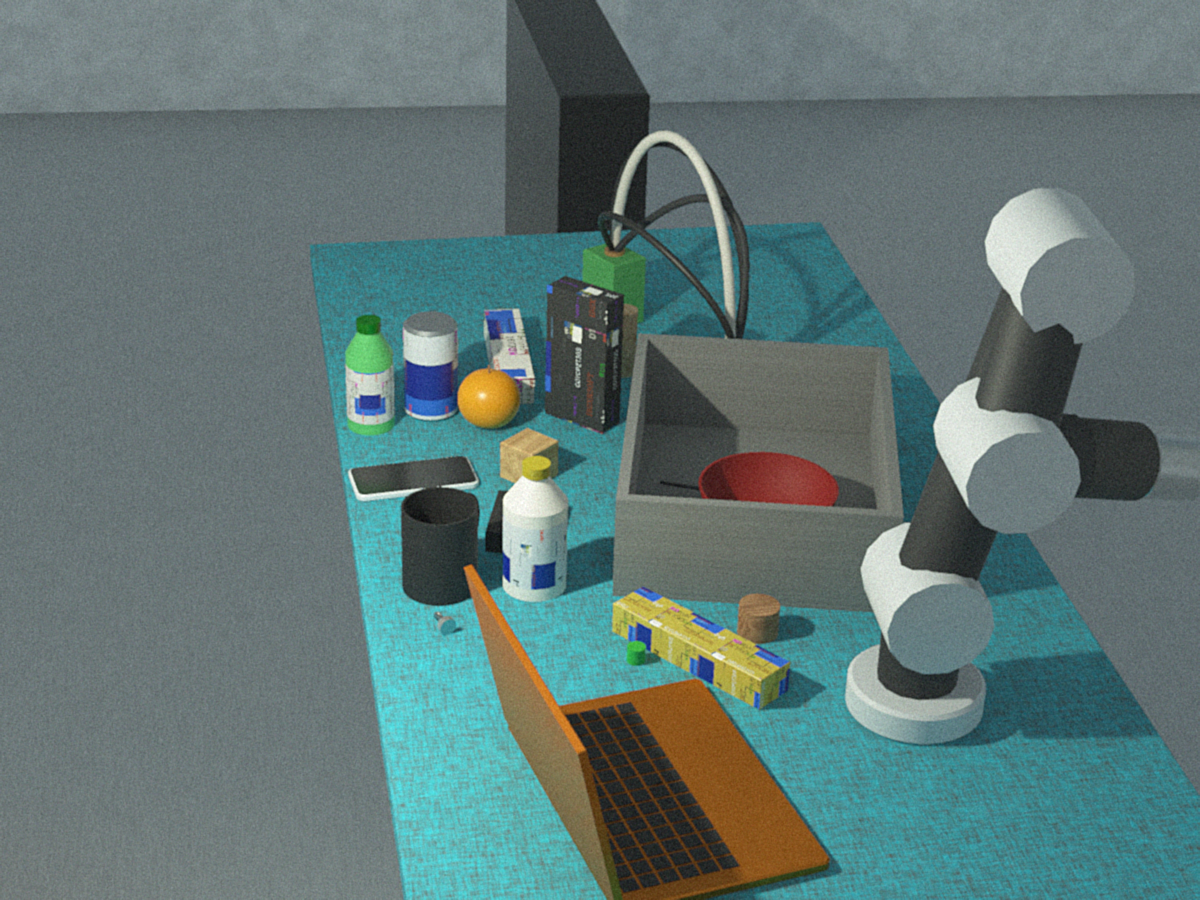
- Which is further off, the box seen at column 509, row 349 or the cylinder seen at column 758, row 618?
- The box is the more distant one.
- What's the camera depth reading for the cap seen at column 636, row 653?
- Close to 7.4 ft.
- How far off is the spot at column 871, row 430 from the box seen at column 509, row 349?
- It's about 1.6 ft.
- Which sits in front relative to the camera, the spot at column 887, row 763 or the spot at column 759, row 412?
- The spot at column 887, row 763 is closest.
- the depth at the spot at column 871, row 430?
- It's about 8.7 ft away.
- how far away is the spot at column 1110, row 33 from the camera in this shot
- Looks like 19.5 ft.
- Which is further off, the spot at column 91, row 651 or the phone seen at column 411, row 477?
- The spot at column 91, row 651 is further away.
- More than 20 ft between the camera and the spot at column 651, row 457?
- nope
